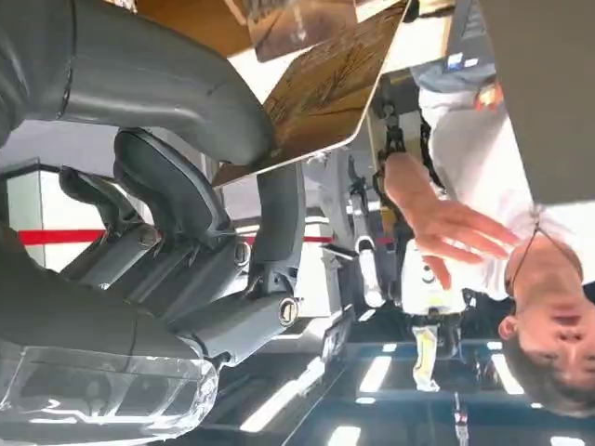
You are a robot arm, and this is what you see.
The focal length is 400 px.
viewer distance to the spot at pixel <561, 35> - 29.8cm
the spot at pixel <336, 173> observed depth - 352.3cm
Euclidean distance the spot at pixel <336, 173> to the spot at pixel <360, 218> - 140.8cm
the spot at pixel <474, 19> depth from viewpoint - 45.7cm
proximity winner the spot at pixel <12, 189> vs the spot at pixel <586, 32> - the spot at pixel <586, 32>
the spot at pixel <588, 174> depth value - 25.4cm
